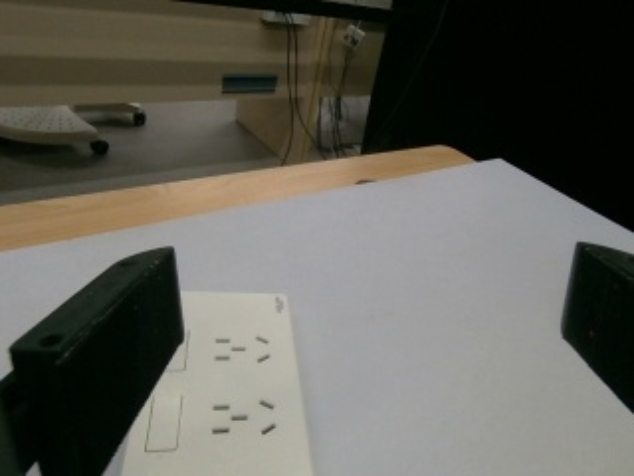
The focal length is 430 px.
[request] ok so the strip near <234, 395> and the spot at <90, 185>, which one is further away from the camera in this shot
[reply] the spot at <90, 185>
[request] Given the spot at <555, 238> and the spot at <300, 76>, return the one closer to the camera.
[reply] the spot at <555, 238>
[request] What's the camera's distance to the spot at <369, 377>?
[reply] 28.2 centimetres
